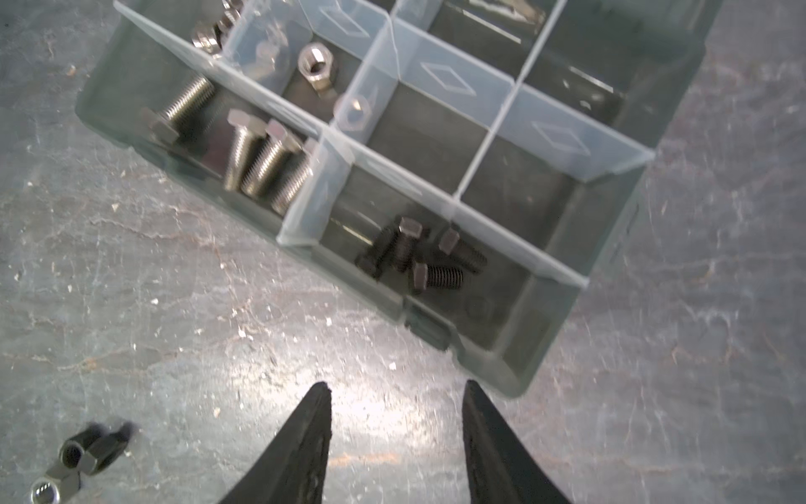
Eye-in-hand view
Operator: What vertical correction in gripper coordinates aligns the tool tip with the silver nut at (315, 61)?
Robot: 10.4 centimetres up
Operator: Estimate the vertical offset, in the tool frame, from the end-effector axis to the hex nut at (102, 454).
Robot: 11.7 centimetres down
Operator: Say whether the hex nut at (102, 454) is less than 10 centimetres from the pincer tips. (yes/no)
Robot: no
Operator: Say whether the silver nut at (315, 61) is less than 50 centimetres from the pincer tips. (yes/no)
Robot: yes
